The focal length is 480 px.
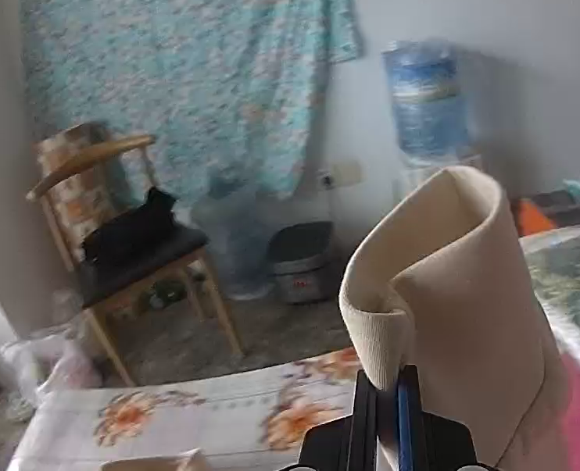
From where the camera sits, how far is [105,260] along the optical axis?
1315 mm

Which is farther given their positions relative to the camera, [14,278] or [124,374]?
[14,278]

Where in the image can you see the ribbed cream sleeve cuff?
(381, 319)

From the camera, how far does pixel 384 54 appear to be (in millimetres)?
1486

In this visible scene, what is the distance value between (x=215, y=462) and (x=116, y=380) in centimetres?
115.6

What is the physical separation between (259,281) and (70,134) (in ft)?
2.979

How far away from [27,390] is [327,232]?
1239mm

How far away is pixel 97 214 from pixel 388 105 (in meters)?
1.156

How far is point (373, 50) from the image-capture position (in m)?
1.603

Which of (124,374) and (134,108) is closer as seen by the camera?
(124,374)

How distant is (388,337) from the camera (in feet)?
0.355

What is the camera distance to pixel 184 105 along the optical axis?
1750mm

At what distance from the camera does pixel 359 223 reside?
188.6cm

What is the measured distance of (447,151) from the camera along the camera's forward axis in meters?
1.526

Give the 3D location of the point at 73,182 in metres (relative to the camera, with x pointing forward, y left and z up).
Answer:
(1.660, 0.818, 0.203)

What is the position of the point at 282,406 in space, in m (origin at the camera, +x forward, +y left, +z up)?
(0.541, 0.014, -0.199)

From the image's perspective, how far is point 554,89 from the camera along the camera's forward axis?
61.46 inches
